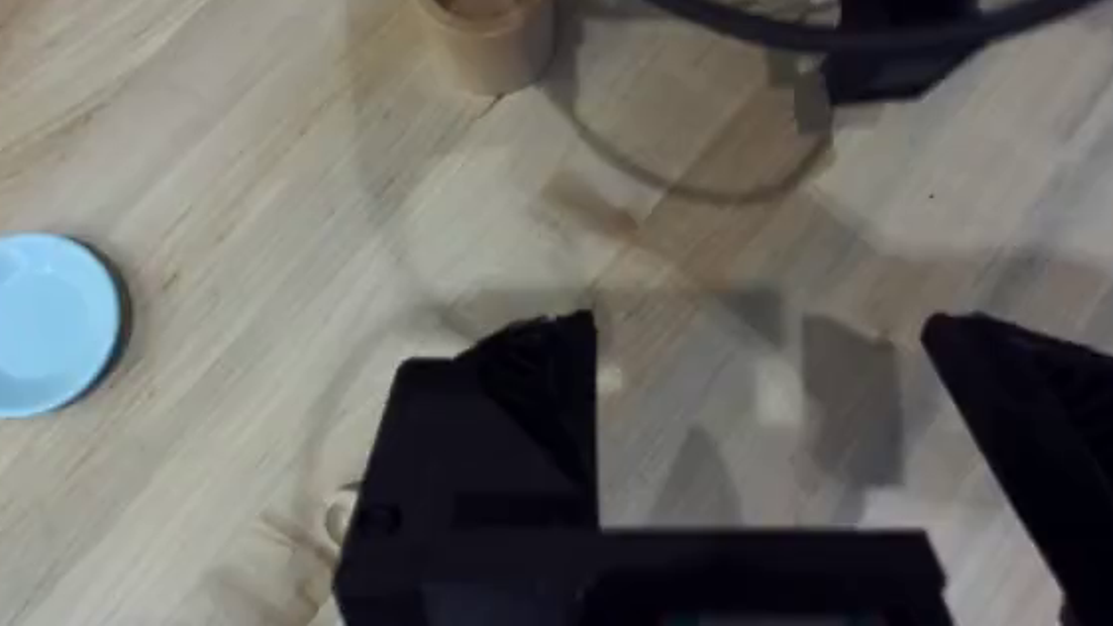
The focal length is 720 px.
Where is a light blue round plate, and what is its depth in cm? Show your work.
Position in the image: (42, 317)
Endpoints: (50, 234), (50, 411)
Size in the image = 411 − 234 = 177 px
Actual size ≈ 7.6 cm
Distance = focal length × actual size / size in the image = 720 × 7.6 / 177 = 30.9 cm
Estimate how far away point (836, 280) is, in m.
0.337
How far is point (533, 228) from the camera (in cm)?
33.5
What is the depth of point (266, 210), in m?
0.332
